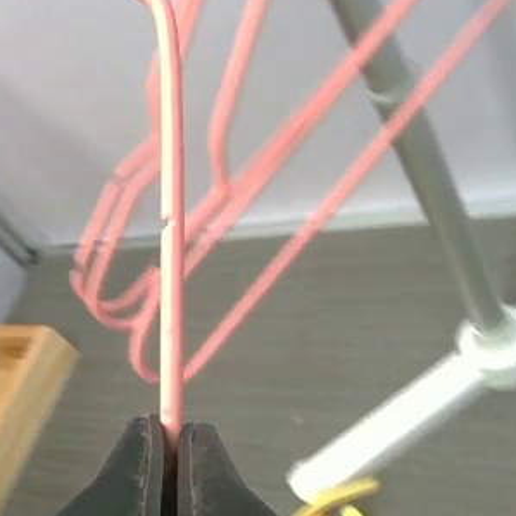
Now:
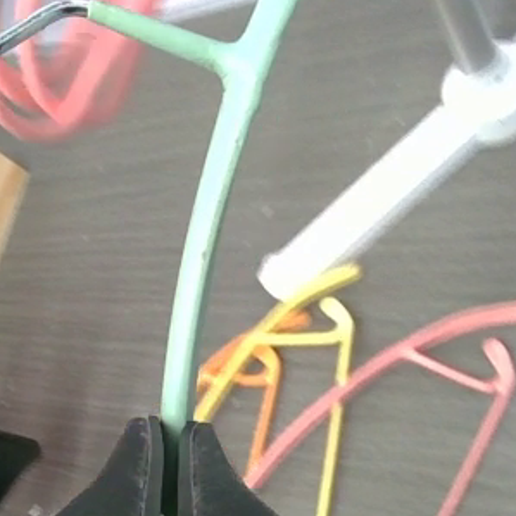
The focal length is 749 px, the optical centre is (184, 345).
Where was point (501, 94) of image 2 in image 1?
[506, 347]
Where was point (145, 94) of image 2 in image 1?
[194, 298]
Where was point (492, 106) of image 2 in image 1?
[499, 356]
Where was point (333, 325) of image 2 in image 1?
out of view
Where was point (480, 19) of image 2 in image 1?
[489, 283]
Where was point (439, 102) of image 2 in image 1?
[453, 347]
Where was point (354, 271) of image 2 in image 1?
[373, 485]
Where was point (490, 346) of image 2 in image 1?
out of view
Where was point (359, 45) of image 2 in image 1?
[387, 287]
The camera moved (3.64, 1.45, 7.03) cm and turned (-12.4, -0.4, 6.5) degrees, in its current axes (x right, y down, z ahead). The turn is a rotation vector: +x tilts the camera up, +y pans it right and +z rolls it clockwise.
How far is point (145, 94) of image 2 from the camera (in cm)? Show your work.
In image 1: (194, 298)
Lens distortion: small
Without the rotation = (194, 298) rotated by (12.4, 0.4, -6.5) degrees = (185, 130)
Parallax in x = 185 − 145 = 40 px
Pixels from centre = 185 − 184 = 1 px
Depth = (focal length × move right − pixels from centre × move ahead) / parallax = (749 × 3.64 − 1 × 7.03) / 40 = (2726.36 − 7.03) / 40 = 2719.33 / 40 = 68.0 cm
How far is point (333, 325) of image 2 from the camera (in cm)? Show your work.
In image 1: out of view, so can't triangulate
Depth by eye ≈ 48.8 cm
